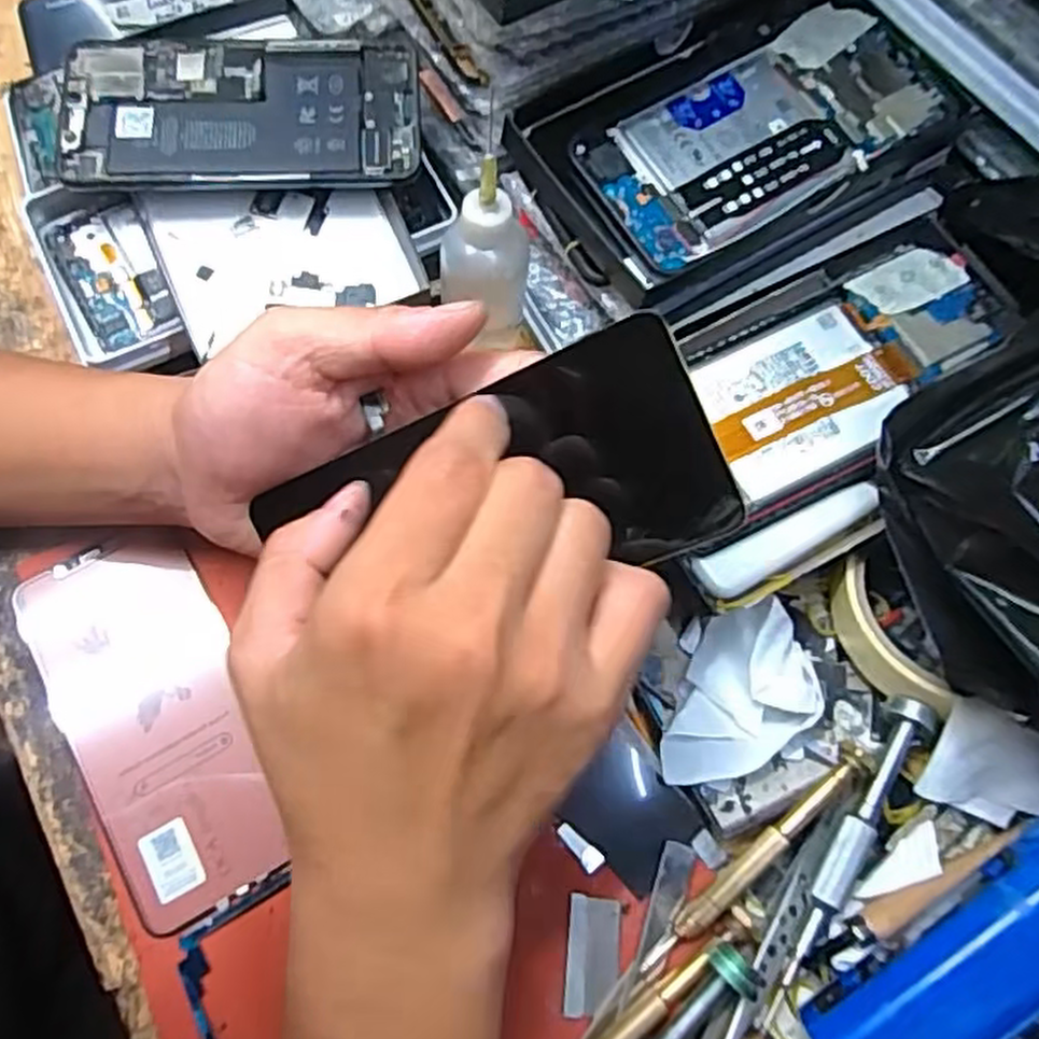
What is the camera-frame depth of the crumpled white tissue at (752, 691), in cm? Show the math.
Opposite edges: (739, 608), (739, 778)
Real size across the line of sight ≈ 6.4 cm
Apparent size = 778 - 608 = 170 px
Focal length ≈ 820 px
Distance from the camera = focal length × real size / apparent size = 820 × 6.4 / 170 = 30.9 cm
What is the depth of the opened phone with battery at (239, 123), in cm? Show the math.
Opposite edges: (58, 112), (419, 112)
Real size across the line of sight ≈ 16.1 cm
Apparent size = 419 - 58 = 361 px
Distance from the camera = focal length × real size / apparent size = 820 × 16.1 / 361 = 36.6 cm
